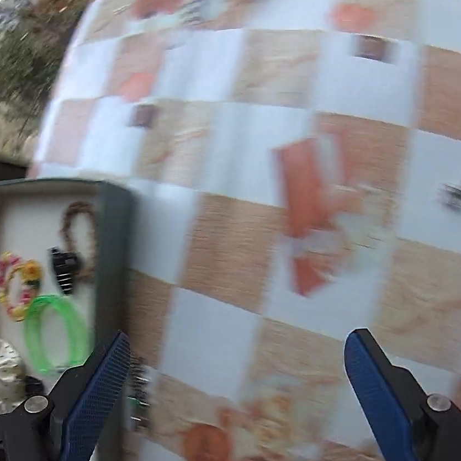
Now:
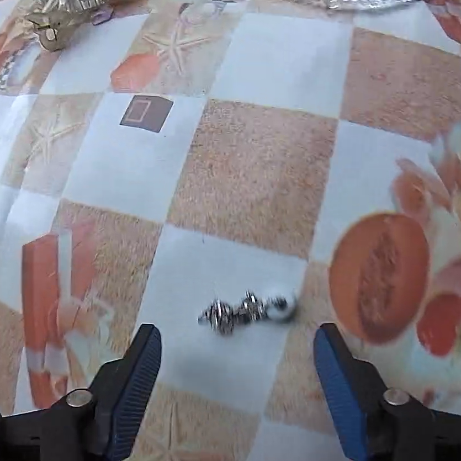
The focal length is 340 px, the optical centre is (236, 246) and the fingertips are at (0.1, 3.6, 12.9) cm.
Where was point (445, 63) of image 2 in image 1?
out of view
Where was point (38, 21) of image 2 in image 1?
out of view
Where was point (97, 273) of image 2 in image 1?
[361, 165]
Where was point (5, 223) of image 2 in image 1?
[241, 134]
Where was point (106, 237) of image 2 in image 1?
[364, 138]
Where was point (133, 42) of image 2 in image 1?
out of view
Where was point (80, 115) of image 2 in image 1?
[306, 46]
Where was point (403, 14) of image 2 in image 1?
out of view
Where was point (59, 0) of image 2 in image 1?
out of view
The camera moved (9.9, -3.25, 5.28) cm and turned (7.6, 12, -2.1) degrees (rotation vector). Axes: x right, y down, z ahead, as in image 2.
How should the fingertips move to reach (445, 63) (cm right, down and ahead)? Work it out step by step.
Same point in image 1: out of view, so can't triangulate
Estimated depth: about 13.6 cm
Right of the camera: about 11.2 cm
Down from the camera: about -9.7 cm
Offset = (right, down, depth) - fingertips = (11.2, -9.7, 13.6) - (0.1, 3.6, 12.9) = (11.1, -13.3, 0.7) cm
Is that point where the fingertips would close? no
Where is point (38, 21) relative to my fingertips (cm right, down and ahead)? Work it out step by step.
Same point in image 1: out of view, so can't triangulate
Estimated depth: about 17.1 cm
Right of the camera: about -14.0 cm
Down from the camera: about -16.0 cm
Offset = (right, down, depth) - fingertips = (-14.0, -16.0, 17.1) - (0.1, 3.6, 12.9) = (-14.1, -19.6, 4.2) cm
Is that point where the fingertips would close? no
